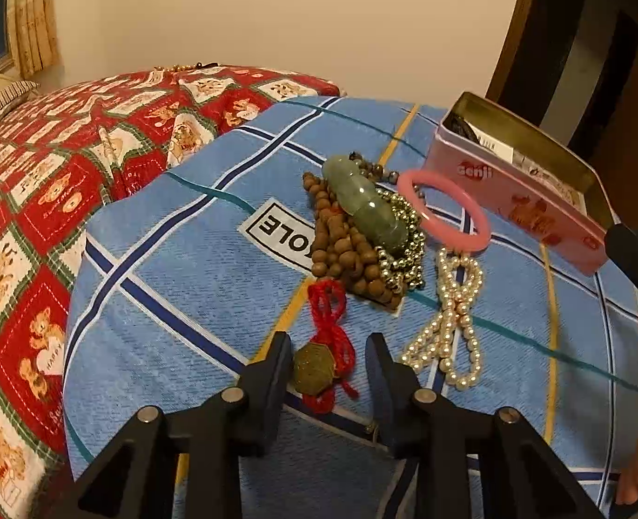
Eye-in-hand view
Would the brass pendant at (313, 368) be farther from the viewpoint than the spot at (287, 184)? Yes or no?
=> no
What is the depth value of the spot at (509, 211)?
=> I'd say 19.7 centimetres.
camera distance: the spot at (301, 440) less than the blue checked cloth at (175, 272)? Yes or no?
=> yes
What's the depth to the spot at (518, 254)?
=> 17.8 centimetres from the camera.
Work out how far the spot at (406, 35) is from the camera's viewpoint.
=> Roughly 89.9 centimetres from the viewpoint.
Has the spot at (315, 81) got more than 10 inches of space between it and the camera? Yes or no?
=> yes
